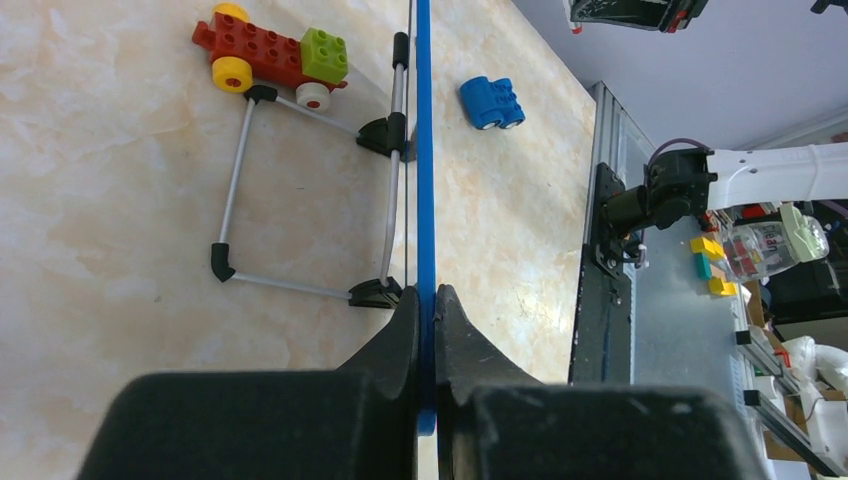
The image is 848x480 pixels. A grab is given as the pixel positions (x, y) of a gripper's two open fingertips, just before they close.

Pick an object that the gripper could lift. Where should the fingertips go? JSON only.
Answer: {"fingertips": [[467, 75], [487, 139]]}

